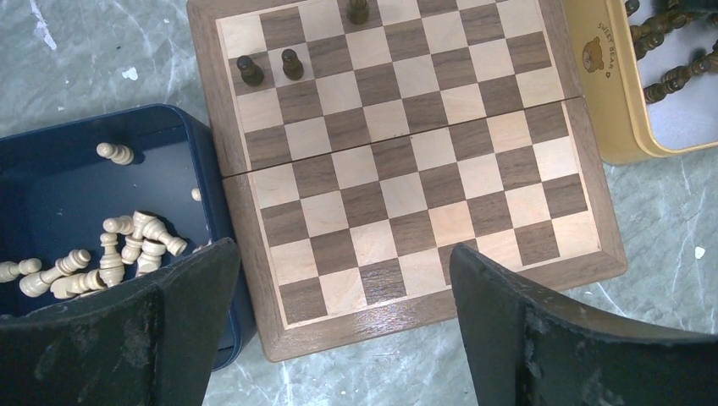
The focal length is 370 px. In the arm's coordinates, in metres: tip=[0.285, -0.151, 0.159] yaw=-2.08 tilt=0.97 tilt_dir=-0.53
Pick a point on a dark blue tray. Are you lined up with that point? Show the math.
Dark blue tray: pixel (66, 189)
Going straight down, the gripper lands at: (344, 241)
Offset right in the picture: about -0.226 m
Offset up in the picture: about 0.038 m
Picture right, in the arm's axes = (cos(yaw), sin(yaw)) = (cos(-2.08), sin(-2.08)) = (-0.487, -0.873)
Picture up, in the arm's axes = (-sin(yaw), cos(yaw)) = (0.873, -0.487)
Move = offset right * picture right + offset up * picture up = -0.226 * (-0.487, -0.873) + 0.038 * (0.873, -0.487) = (0.143, 0.179) m
New position = tip + move = (0.285, -0.151) + (0.143, 0.179) = (0.428, 0.028) m
Length of the move = sqrt(0.143^2 + 0.179^2) = 0.229 m
Lined up (within 0.02 m)? 0.229 >= 0.02, so no
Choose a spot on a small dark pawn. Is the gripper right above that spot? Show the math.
Small dark pawn: pixel (252, 74)
Going straight down, the gripper lands at: (344, 241)
Offset right in the picture: about -0.069 m
Offset up in the picture: about 0.121 m
Picture right, in the arm's axes = (cos(yaw), sin(yaw)) = (cos(-2.08), sin(-2.08)) = (-0.487, -0.873)
Picture up, in the arm's axes = (-sin(yaw), cos(yaw)) = (0.873, -0.487)
Move = offset right * picture right + offset up * picture up = -0.069 * (-0.487, -0.873) + 0.121 * (0.873, -0.487) = (0.139, 0.001) m
New position = tip + move = (0.285, -0.151) + (0.139, 0.001) = (0.424, -0.150) m
Length of the move = sqrt(0.139^2 + 0.001^2) = 0.139 m
Lined up (within 0.02 m)? 0.139 >= 0.02, so no
